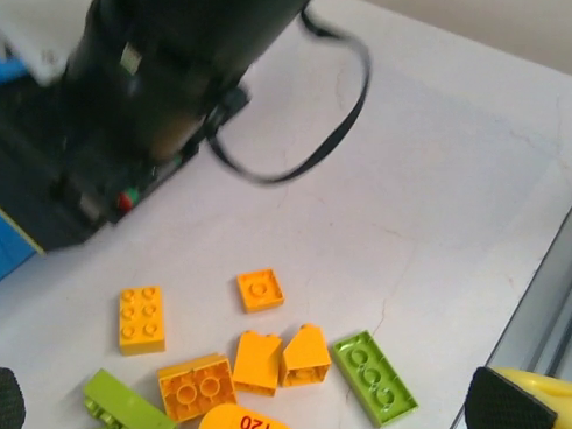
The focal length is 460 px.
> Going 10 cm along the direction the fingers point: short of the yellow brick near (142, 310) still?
Yes.
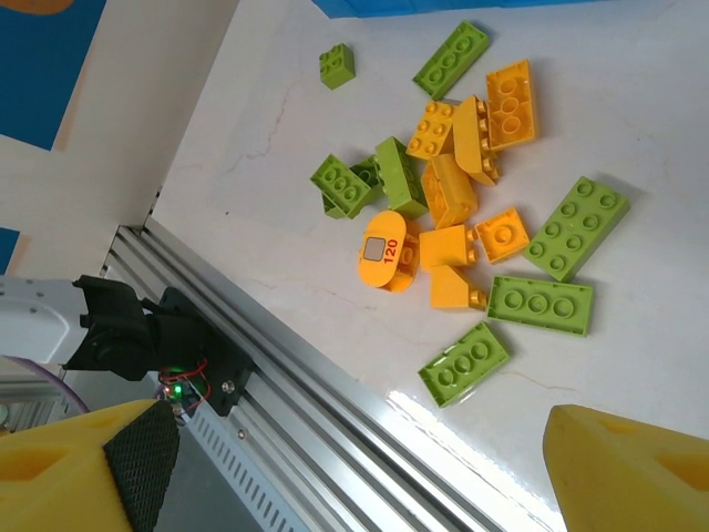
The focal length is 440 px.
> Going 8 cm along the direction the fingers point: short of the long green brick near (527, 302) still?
Yes.
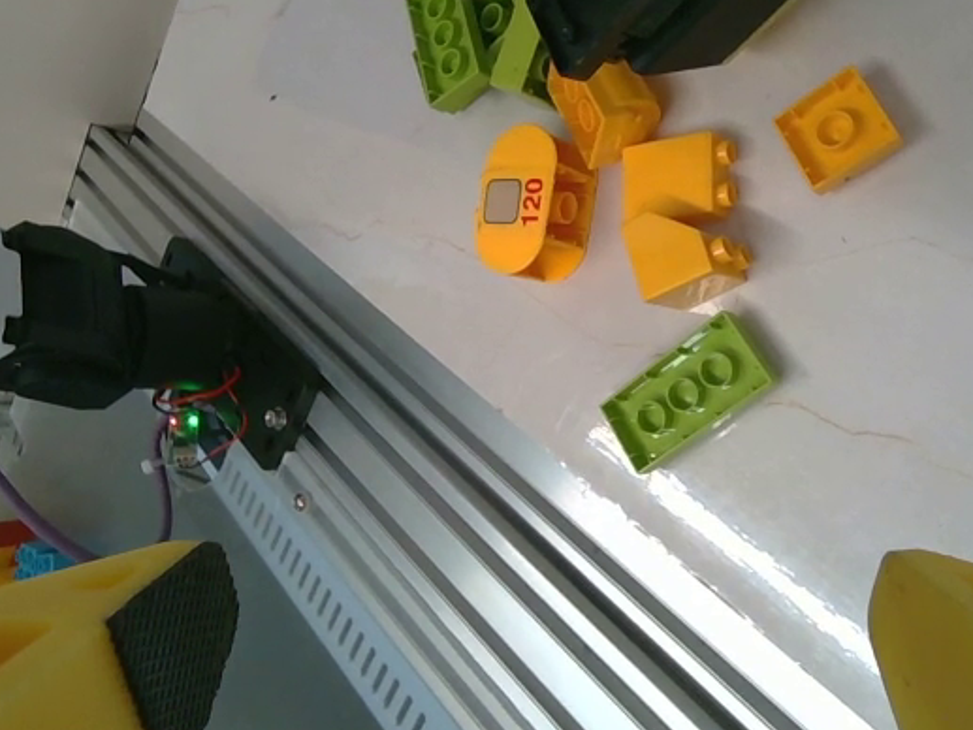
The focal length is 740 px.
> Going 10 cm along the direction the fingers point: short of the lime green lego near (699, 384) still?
Yes.
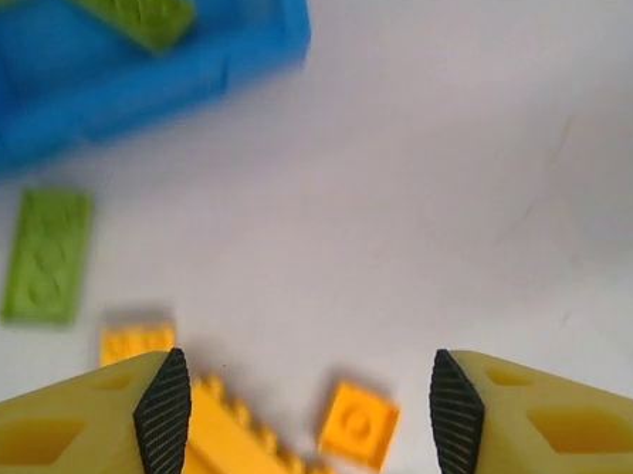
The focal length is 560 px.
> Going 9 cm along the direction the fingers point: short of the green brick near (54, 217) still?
Yes.
